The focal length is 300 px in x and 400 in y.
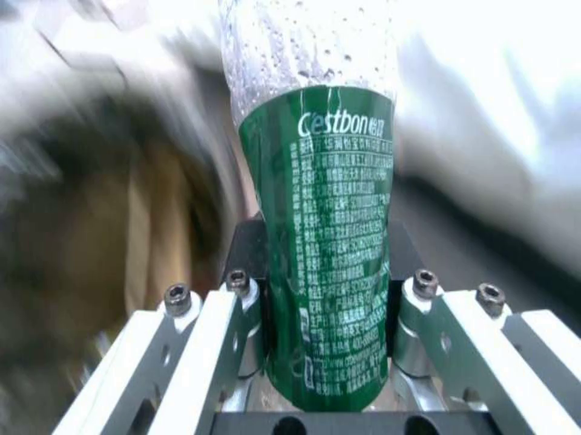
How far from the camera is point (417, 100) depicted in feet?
1.307

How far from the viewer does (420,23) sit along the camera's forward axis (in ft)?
1.172

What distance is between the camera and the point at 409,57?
38.1 cm

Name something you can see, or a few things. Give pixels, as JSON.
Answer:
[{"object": "green label", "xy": [327, 241]}]

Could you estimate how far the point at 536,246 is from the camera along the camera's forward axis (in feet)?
1.232
